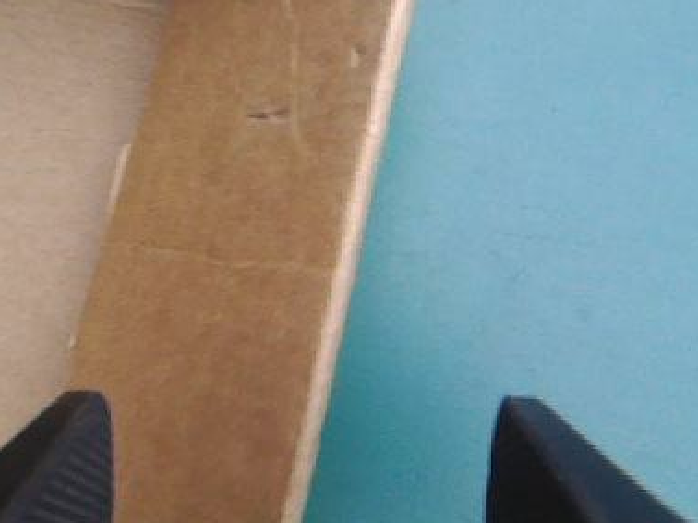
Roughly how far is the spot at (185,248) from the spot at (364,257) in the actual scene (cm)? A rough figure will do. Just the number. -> 8
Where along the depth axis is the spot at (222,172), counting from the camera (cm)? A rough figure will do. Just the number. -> 20
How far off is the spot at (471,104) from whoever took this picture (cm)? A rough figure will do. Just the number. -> 28
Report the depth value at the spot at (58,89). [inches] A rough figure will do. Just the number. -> 11
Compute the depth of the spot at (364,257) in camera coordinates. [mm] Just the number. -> 272
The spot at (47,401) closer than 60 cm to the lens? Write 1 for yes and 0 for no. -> 1
